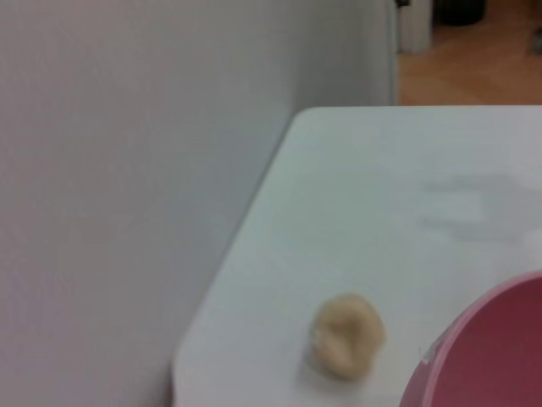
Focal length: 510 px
viewer distance to the spot at [411, 211] (m)	0.513
distance between the spot at [201, 149] and the grey wall at [128, 196] (m)	0.109
the spot at [284, 15]/the spot at [201, 149] farther from lens	spot at [284, 15]
measured depth of the grey wall at [128, 196] (m)	0.376
distant one of the spot at [244, 170], the spot at [410, 352]	spot at [244, 170]
the spot at [515, 167] depth value (m)	0.522
estimated depth of the spot at [232, 342] (m)	0.452
the spot at [515, 167] / the spot at [284, 15] distance (m)	0.315
